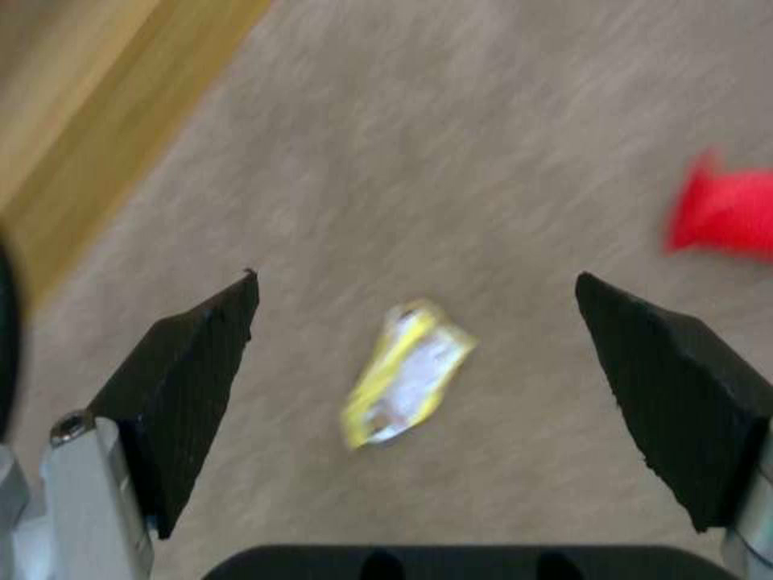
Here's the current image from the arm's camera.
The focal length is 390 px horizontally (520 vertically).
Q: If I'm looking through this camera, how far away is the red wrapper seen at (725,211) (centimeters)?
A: 26.3 cm
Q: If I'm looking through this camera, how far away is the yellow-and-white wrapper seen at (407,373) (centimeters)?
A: 31.4 cm
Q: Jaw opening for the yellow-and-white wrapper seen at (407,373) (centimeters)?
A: 6.3 cm
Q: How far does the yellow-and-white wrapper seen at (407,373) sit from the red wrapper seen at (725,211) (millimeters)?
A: 236 mm
